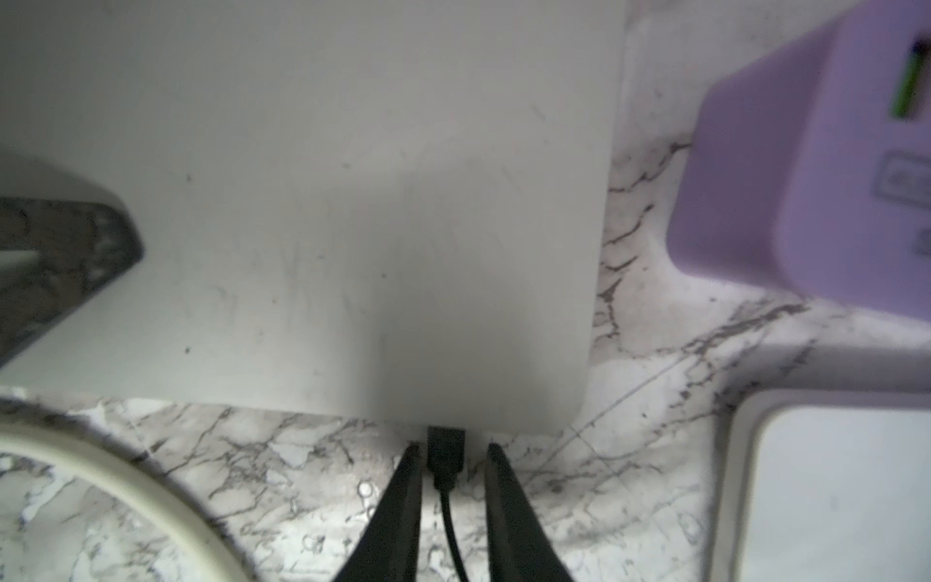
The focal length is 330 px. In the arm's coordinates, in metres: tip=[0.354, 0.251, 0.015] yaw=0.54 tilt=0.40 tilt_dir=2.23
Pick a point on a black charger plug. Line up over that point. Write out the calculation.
Black charger plug: pixel (446, 460)
Going straight down, the gripper lands at: (457, 470)
Error right in the picture ≈ -0.003 m
Error up in the picture ≈ 0.004 m
Picture right, in the arm's axes = (cos(yaw), sin(yaw)) = (cos(0.54), sin(0.54)) = (0.858, 0.514)
Picture up, in the arm's axes = (-sin(yaw), cos(yaw)) = (-0.514, 0.858)
Move = error right × picture right + error up × picture up = -0.003 × (0.858, 0.514) + 0.004 × (-0.514, 0.858) = (-0.005, 0.002) m
New position = tip + move = (0.354, 0.251) + (-0.005, 0.002) = (0.349, 0.253) m
Length of the move = √((-0.005)² + 0.002²) = 0.005 m
Lined up before the move (within 0.02 m)? 0.005 < 0.02, so yes
